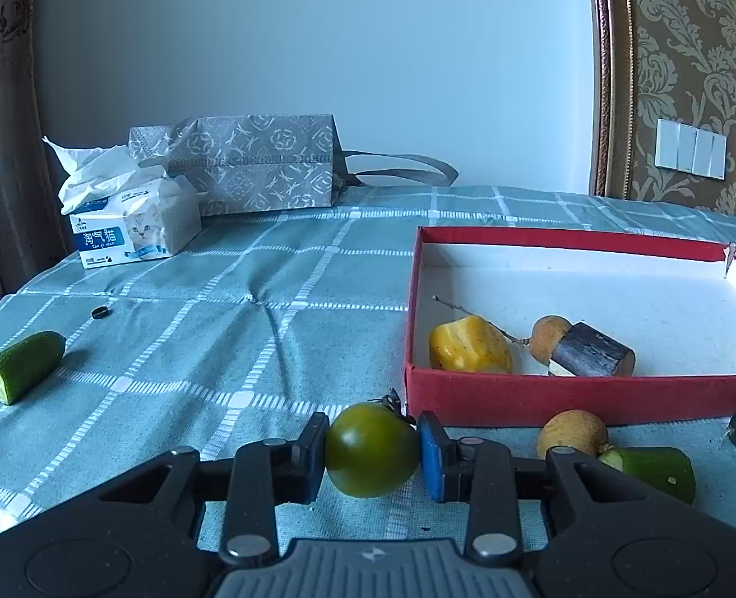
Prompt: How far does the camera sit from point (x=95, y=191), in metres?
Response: About 0.384 metres.

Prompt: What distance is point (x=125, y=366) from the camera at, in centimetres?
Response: About 24.3 centimetres.

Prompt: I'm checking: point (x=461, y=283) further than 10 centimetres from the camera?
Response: Yes.

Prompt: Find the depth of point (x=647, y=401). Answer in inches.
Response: About 6.4 inches.

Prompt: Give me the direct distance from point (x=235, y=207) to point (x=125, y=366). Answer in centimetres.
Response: About 30.0 centimetres.

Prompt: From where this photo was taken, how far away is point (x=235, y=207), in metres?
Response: About 0.497 metres.

